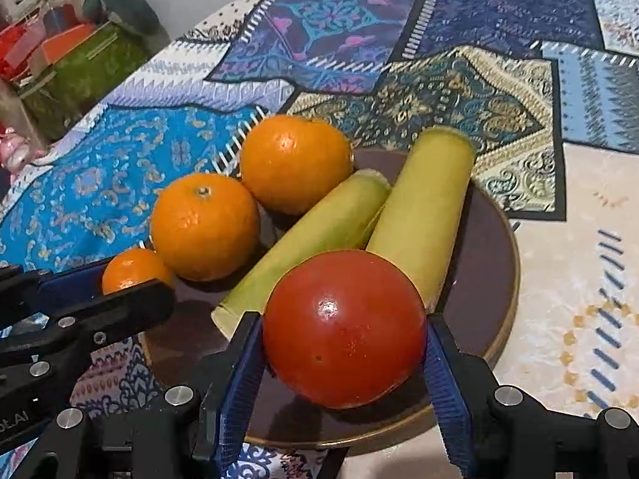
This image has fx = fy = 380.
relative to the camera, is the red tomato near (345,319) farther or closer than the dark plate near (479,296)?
closer
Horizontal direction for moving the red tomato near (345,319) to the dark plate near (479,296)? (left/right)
right
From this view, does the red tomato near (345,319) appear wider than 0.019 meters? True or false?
true
